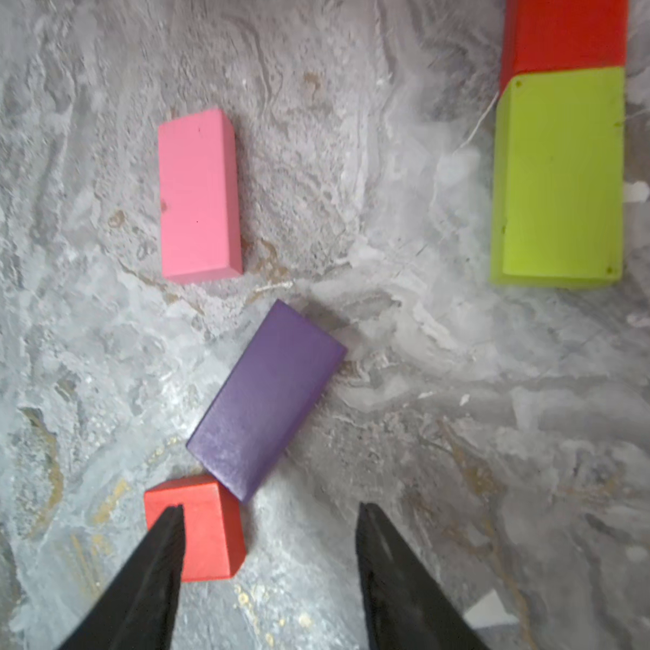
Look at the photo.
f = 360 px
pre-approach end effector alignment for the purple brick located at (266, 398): 0.3 centimetres left / 1.1 centimetres up
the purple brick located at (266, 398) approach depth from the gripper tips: 3.7 centimetres
